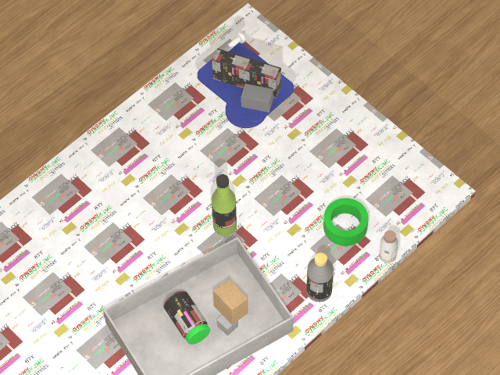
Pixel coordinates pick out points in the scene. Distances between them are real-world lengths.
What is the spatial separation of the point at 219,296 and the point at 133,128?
23.81 inches

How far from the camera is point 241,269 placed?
13.553 ft

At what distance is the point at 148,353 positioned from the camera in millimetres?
4020

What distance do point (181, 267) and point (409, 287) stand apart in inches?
46.03

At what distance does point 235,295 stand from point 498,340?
1243 mm

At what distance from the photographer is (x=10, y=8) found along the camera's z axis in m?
5.561

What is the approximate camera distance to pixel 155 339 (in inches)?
158.99

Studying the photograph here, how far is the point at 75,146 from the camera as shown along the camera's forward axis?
14.177 ft

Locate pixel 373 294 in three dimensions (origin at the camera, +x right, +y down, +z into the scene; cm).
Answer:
(37.5, 32.3, 501.0)

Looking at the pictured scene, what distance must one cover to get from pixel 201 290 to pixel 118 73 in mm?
1493

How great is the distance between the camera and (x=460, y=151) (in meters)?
5.259

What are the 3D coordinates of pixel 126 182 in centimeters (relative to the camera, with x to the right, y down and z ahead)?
(-31.7, -1.3, 426.5)

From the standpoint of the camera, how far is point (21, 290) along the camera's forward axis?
4.113 meters

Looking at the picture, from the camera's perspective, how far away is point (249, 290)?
4102 millimetres

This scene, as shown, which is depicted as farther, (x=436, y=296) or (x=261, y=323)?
(x=436, y=296)

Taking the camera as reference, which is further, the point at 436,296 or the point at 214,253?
the point at 436,296

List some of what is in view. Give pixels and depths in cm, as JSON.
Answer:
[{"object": "bottle", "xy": [319, 278], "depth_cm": 398.0}, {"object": "block", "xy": [257, 98], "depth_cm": 416.2}]

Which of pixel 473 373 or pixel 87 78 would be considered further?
pixel 87 78
